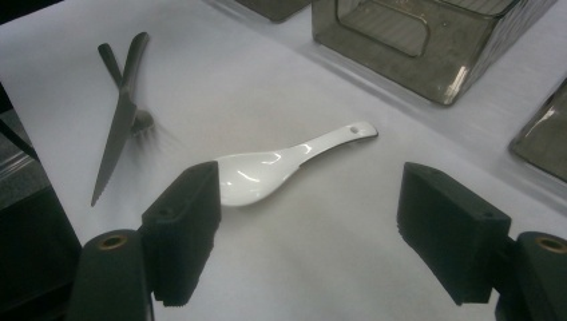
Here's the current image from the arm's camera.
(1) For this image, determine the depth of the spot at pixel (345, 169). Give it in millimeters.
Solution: 210 mm.
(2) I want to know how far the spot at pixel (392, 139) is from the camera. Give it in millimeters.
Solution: 220 mm.
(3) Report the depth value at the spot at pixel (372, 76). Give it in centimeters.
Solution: 26.0 cm.
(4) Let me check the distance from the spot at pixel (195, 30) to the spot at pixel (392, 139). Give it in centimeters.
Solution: 25.0 cm.
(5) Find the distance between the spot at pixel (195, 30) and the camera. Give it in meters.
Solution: 0.329 m.
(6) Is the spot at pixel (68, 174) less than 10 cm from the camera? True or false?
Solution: False.
